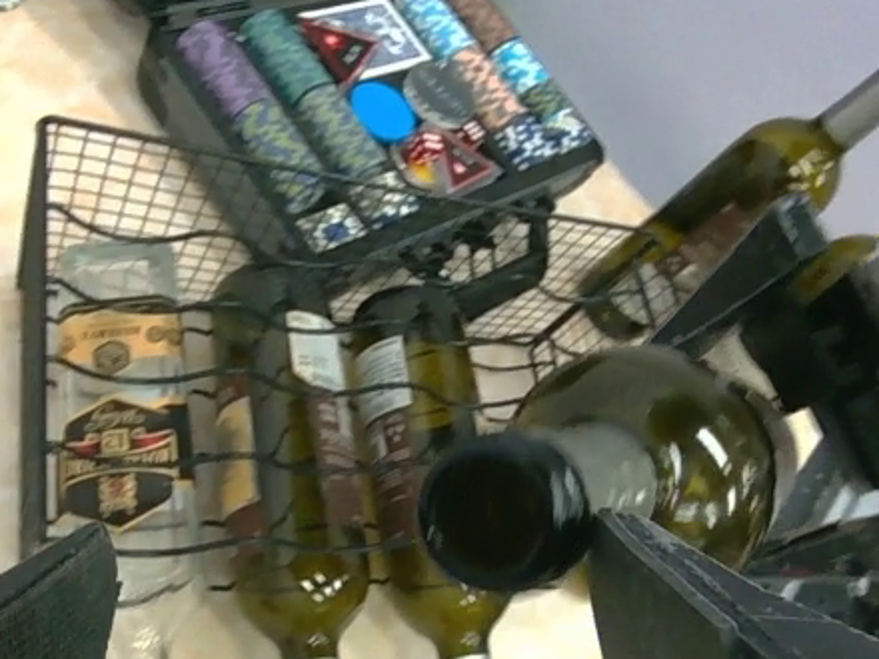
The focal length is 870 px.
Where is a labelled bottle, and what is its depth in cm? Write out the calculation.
Position in the image: (120, 430)
Edge pixels: (50, 523), (198, 516)
Size in pixels = sqrt((198 - 50)^2 + (523 - 516)^2) = 148 px
Actual size: about 6.7 cm
Distance from the camera = focal length * actual size / size in pixels = 870 * 6.7 / 148 = 39.4 cm
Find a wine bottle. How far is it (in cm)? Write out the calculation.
Position in the image: (292, 484)
Edge pixels: (235, 540), (367, 536)
Size in pixels = sqrt((367 - 235)^2 + (540 - 536)^2) = 132 px
Actual size: about 6.8 cm
Distance from the camera = focal length * actual size / size in pixels = 870 * 6.8 / 132 = 44.8 cm
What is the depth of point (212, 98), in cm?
55.7
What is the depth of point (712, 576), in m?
0.115
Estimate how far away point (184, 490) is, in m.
0.413
